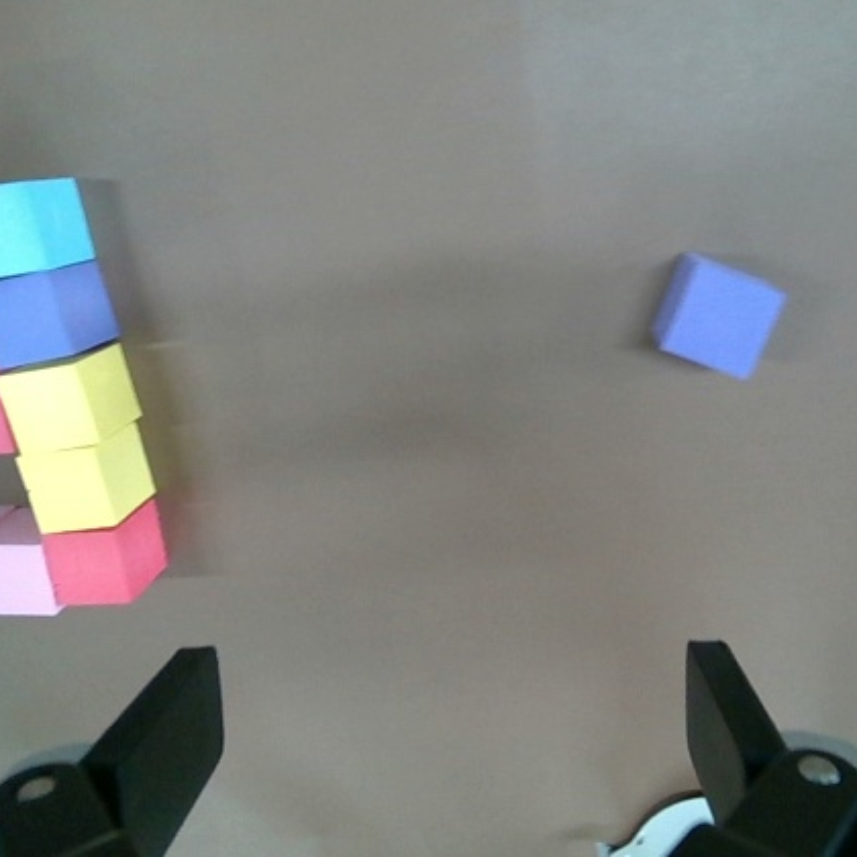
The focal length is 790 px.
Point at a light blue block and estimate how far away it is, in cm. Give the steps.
Position in the image: (27, 225)
Opposite edges: (10, 185), (24, 272)
Size in pixels = √((24 − 10)² + (272 − 185)²) = 88 px
Real size ≈ 5.7 cm
Distance = focal length × real size / size in pixels = 790 × 5.7 / 88 = 51.2 cm
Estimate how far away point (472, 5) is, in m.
0.517
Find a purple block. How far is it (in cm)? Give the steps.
Position in the image: (56, 315)
Opposite edges: (36, 273), (53, 357)
Size in pixels = √((53 − 36)² + (357 − 273)²) = 86 px
Real size ≈ 5.9 cm
Distance = focal length × real size / size in pixels = 790 × 5.9 / 86 = 54.2 cm
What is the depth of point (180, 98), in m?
0.549
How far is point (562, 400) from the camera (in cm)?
58.6
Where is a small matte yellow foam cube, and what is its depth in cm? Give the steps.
Position in the image: (68, 402)
Opposite edges: (58, 361), (80, 446)
Size in pixels = √((80 − 58)² + (446 − 361)²) = 88 px
Real size ≈ 6.3 cm
Distance = focal length × real size / size in pixels = 790 × 6.3 / 88 = 56.6 cm
